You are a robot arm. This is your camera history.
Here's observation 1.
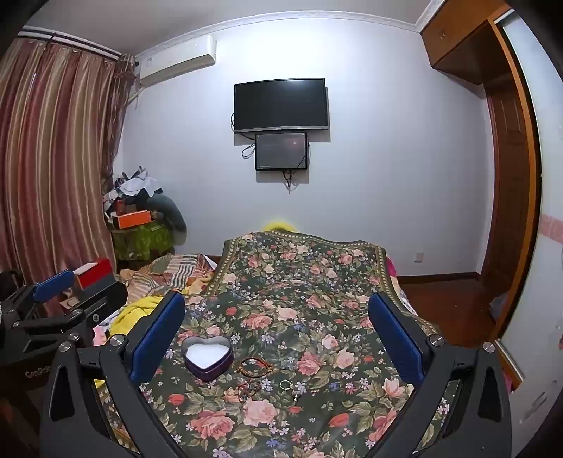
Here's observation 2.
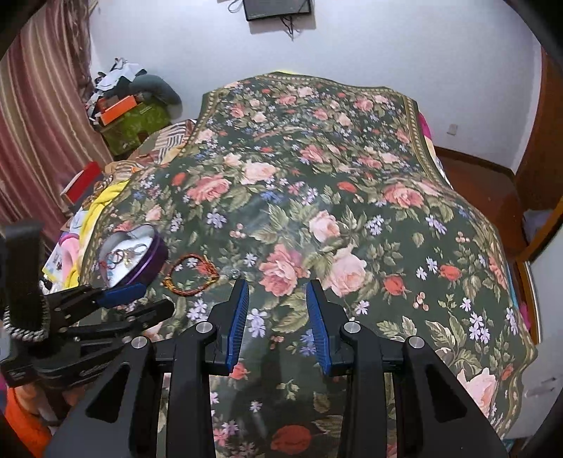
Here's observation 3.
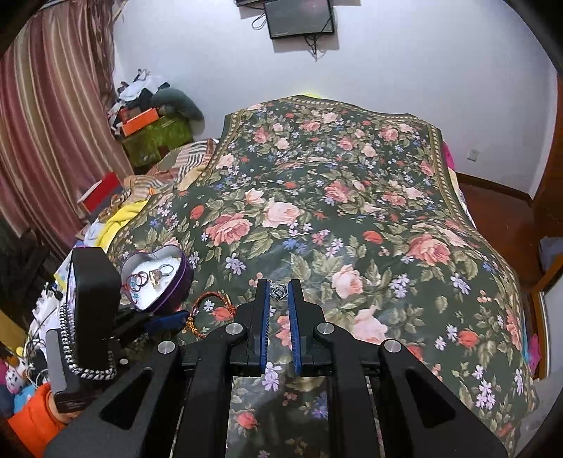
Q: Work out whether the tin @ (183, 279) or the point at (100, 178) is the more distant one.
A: point at (100, 178)
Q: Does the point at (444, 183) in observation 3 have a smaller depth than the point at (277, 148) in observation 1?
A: yes
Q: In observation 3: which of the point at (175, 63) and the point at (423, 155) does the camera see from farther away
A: point at (175, 63)
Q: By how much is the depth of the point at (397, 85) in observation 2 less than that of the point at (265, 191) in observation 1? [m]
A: 0.68
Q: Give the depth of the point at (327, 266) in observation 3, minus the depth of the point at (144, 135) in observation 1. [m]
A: -1.50
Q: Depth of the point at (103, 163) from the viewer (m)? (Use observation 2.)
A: 1.32
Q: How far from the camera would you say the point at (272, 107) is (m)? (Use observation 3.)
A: 0.66
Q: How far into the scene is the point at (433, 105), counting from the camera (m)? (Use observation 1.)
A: 1.25
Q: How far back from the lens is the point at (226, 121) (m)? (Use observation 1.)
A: 1.60
